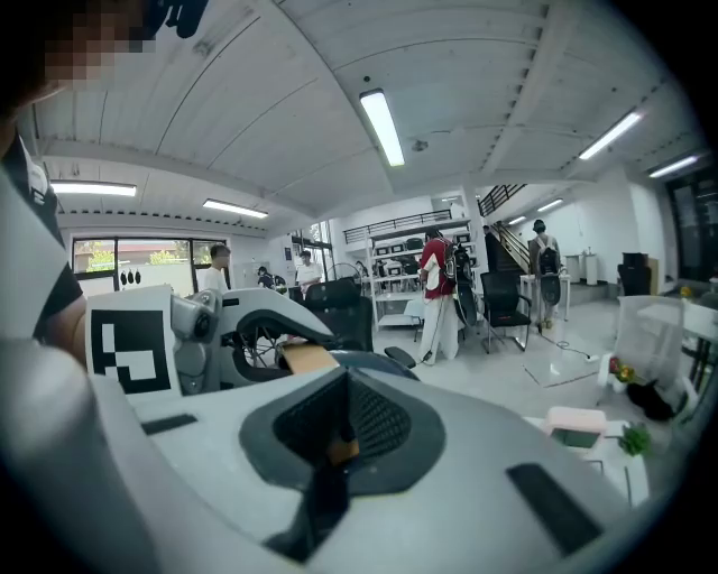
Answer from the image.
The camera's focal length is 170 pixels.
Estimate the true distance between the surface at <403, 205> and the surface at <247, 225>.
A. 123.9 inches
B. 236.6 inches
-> B
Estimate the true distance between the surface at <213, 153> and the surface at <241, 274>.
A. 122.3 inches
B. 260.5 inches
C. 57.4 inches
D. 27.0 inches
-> A
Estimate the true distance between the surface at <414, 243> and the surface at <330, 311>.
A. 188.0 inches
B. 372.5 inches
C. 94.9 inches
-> C
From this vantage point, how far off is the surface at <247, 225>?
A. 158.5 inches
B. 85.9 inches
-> A
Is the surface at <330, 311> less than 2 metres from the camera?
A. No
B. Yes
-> B
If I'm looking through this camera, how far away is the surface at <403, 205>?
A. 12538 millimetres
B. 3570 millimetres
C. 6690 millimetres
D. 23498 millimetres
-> C
